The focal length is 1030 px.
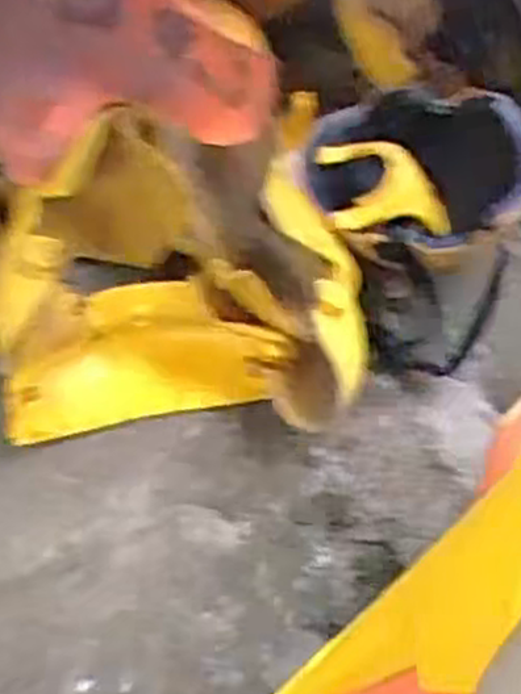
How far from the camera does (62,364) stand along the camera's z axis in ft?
3.547

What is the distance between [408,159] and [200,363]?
348mm

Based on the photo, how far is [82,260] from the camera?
4.146ft

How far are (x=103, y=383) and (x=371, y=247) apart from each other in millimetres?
350

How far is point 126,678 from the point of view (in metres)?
1.052

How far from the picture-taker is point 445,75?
134.4 centimetres

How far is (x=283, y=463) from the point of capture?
1.171 m

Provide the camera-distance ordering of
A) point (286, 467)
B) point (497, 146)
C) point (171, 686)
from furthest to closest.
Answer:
point (497, 146)
point (286, 467)
point (171, 686)

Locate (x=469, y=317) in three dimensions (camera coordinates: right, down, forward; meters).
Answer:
(0.255, -0.037, 1.274)

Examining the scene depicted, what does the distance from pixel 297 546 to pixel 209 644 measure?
14.3cm

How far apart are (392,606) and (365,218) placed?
21.44 inches

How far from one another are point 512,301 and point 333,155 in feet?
0.969

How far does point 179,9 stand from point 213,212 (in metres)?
0.226

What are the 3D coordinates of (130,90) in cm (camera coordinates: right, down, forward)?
(-15.3, -30.3, 120.5)

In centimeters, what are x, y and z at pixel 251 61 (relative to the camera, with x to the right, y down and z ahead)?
(-1.0, -31.6, 113.3)

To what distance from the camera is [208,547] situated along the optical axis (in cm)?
112.5

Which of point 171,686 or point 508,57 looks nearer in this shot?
point 171,686

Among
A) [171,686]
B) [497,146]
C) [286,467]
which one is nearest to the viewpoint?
[171,686]

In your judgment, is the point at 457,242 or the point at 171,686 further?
the point at 457,242

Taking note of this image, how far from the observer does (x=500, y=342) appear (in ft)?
4.273

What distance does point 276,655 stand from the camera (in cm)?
108.5

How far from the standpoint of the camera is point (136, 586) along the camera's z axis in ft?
3.593

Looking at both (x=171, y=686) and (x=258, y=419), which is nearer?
(x=171, y=686)
